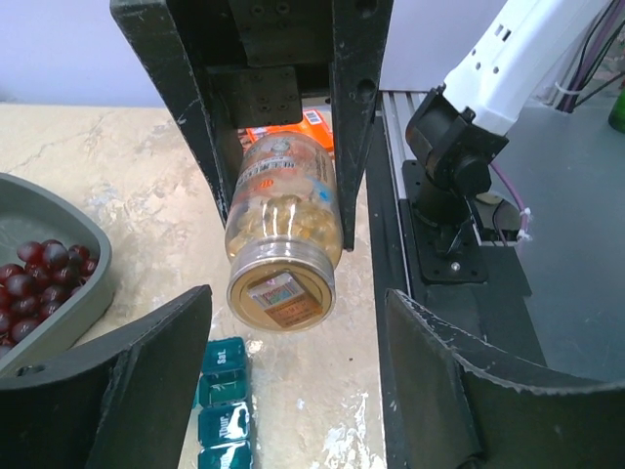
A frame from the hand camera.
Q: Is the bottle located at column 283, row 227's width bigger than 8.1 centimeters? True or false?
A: False
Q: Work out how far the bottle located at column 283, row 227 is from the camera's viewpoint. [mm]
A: 141 millimeters
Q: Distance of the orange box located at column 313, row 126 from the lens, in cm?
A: 55.4 centimeters
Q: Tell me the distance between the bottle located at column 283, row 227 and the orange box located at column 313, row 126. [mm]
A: 442 millimeters
